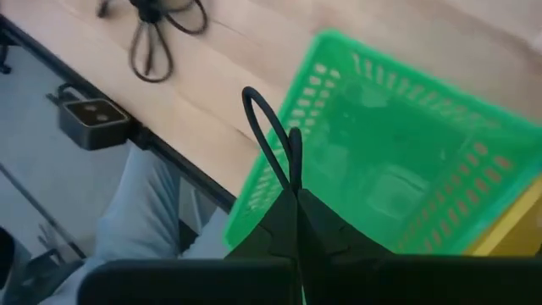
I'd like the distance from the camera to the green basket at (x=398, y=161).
7.2 inches
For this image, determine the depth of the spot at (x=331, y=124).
7.8 inches
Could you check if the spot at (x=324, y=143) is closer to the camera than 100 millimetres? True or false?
False
